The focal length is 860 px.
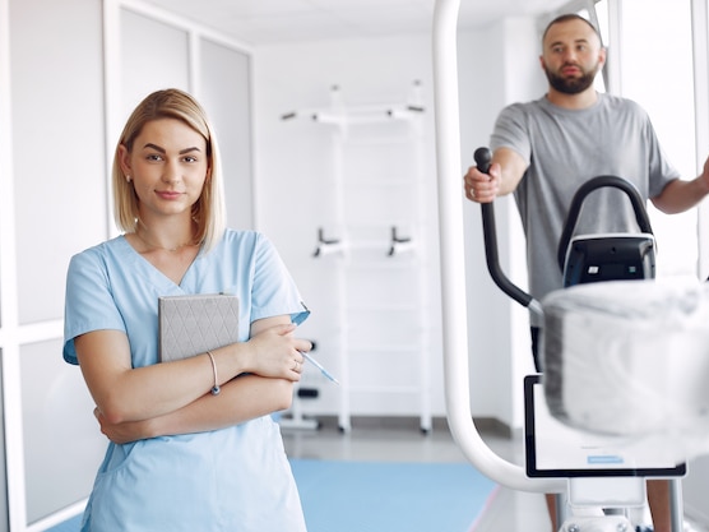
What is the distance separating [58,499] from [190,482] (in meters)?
2.68

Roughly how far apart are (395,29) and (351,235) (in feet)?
4.33

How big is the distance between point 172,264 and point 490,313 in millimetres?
3994

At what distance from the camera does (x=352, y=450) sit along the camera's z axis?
498cm

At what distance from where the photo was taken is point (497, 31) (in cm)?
512

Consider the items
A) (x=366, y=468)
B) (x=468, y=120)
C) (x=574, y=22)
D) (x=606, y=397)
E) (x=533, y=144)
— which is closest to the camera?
(x=606, y=397)

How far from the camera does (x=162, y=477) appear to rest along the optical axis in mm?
1371

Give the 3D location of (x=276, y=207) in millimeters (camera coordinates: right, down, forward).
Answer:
(-526, -394, 5800)

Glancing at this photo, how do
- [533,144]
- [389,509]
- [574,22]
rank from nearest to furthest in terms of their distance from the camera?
[574,22]
[533,144]
[389,509]

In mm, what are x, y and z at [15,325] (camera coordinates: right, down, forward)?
(-1366, 242, 3505)

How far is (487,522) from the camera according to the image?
3636 millimetres

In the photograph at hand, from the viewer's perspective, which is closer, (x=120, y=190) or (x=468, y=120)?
(x=120, y=190)

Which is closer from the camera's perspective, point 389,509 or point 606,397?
point 606,397

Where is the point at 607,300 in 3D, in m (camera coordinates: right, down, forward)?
(0.21, 0.03, 0.73)

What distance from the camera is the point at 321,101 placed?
223 inches

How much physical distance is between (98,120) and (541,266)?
2861 millimetres

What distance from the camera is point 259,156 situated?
5.83 metres

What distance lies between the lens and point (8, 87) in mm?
3465

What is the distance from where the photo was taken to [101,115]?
13.6 feet

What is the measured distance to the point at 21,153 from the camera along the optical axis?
11.7 ft

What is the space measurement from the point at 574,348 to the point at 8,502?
10.7 ft

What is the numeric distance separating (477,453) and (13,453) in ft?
9.46

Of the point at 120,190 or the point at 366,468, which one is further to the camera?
the point at 366,468
